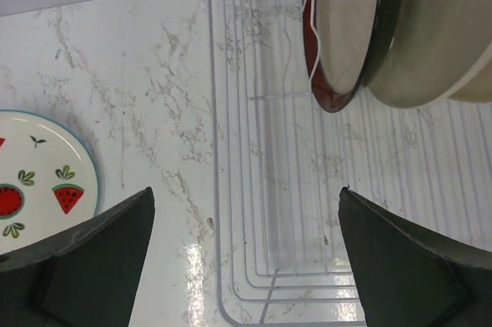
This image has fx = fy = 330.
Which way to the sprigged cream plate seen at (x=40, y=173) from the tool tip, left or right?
Left
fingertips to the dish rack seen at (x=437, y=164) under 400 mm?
Yep
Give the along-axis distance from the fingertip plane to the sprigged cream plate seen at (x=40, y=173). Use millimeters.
~172 mm
